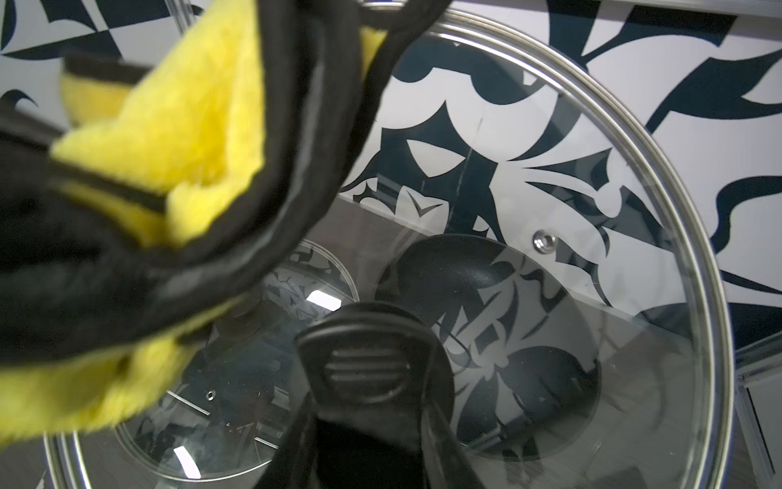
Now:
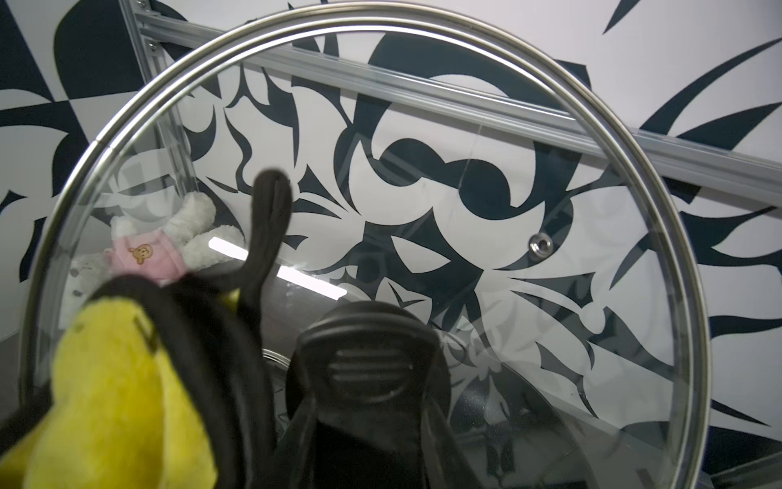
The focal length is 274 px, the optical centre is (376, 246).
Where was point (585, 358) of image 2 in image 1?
[601, 246]
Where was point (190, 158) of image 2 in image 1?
hidden
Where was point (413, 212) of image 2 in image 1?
[428, 110]
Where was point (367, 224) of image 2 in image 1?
[383, 130]
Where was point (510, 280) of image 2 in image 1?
[524, 171]
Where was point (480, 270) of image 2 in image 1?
[494, 164]
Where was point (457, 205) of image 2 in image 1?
[470, 94]
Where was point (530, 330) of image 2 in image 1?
[545, 223]
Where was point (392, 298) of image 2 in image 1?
[411, 207]
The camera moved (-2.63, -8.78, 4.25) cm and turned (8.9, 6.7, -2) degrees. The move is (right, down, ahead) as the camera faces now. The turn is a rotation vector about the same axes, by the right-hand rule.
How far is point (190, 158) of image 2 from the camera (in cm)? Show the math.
Match in image 1: hidden, so can't triangulate
Depth: about 65.6 cm
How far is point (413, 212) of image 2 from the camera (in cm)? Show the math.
Match in image 1: (428, 110)
Lens distortion: small, but non-square pixels can throw off triangulation
Depth: about 47.1 cm
